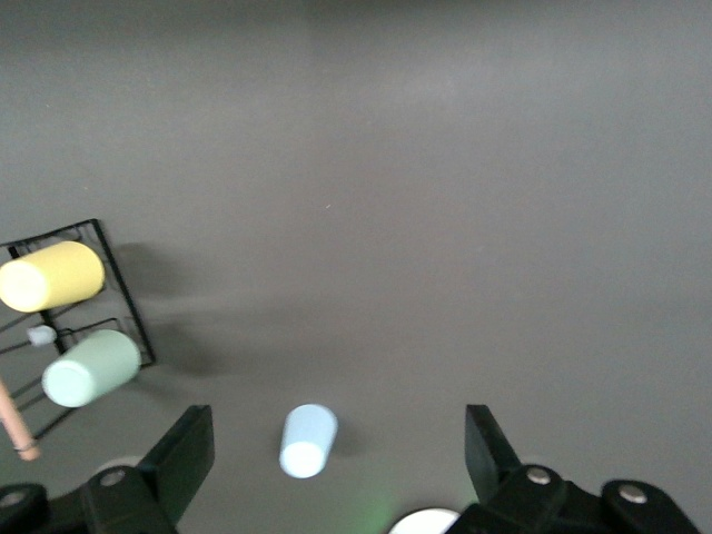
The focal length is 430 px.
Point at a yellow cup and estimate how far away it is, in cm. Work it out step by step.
Position in the image: (60, 275)
Edges: (42, 250), (58, 305)
Span in the image = √((58 − 42)² + (305 − 250)²) = 57 px
True span ≈ 7.0 cm
Depth = focal length × true span / span in the image = 430 × 7.0 / 57 = 52.8 cm
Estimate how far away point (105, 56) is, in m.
0.543
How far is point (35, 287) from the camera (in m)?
0.474
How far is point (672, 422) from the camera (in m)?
0.651
